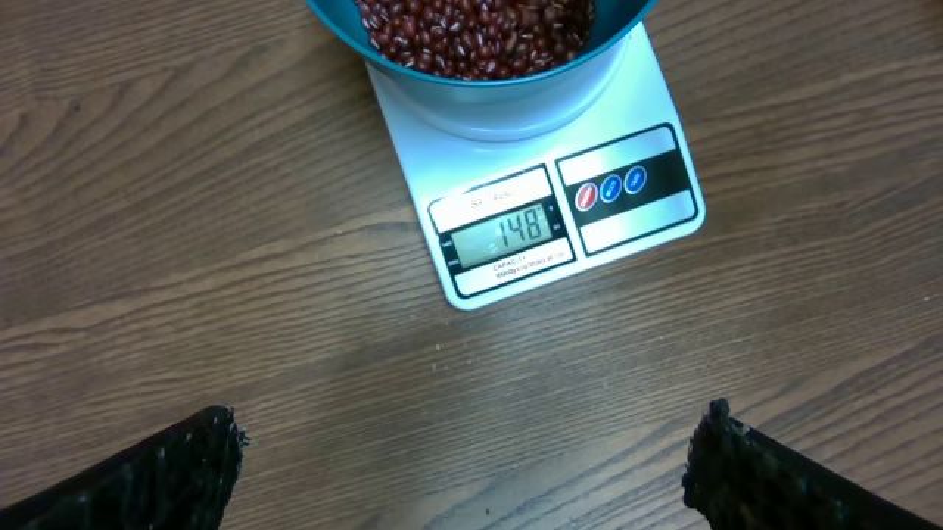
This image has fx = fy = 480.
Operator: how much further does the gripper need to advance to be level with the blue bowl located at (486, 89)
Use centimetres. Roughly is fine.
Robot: Still 12 cm.
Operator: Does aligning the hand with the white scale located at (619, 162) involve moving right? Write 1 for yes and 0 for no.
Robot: 1
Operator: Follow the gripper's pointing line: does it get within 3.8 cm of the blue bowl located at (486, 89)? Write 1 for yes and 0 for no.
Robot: 0
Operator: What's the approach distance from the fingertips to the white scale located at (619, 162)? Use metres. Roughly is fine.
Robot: Approx. 0.19 m.
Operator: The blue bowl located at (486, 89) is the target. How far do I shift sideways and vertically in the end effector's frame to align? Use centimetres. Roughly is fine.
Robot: The gripper should go 1 cm right and 5 cm up.
